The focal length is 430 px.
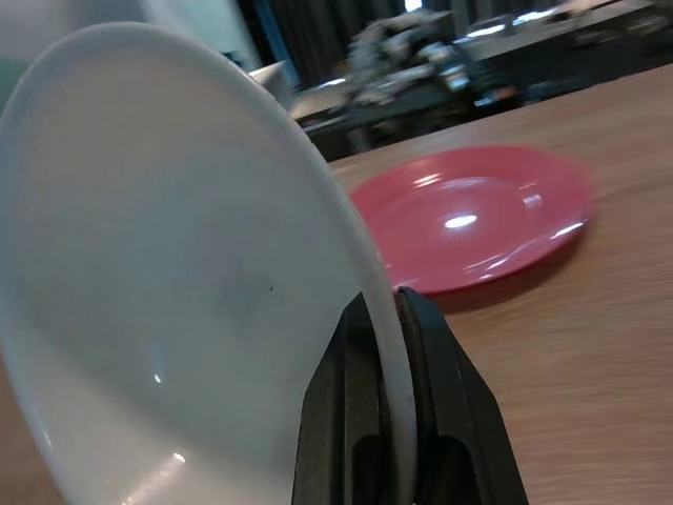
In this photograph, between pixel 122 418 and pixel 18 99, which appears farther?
pixel 122 418

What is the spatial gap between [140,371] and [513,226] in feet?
0.763

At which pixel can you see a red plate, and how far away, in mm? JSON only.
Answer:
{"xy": [473, 216], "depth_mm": 310}

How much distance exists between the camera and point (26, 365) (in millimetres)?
156

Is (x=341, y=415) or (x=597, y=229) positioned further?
(x=597, y=229)

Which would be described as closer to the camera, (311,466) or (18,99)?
(311,466)

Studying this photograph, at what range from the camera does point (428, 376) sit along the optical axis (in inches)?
2.76

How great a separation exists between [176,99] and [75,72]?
26mm

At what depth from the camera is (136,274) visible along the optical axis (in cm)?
14.6

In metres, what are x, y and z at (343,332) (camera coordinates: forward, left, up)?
(0.074, -0.001, -0.015)

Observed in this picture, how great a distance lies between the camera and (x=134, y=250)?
0.142 meters

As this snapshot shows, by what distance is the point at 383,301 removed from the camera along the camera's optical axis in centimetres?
6.9

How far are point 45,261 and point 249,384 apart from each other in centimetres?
8.8

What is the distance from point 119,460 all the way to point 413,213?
25.8cm

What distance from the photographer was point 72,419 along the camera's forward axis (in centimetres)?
15.6

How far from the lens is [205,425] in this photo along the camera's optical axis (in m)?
0.144

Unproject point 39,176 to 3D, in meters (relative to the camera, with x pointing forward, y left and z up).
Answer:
(0.131, 0.091, 0.022)

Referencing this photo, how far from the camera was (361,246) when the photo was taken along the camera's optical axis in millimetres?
68
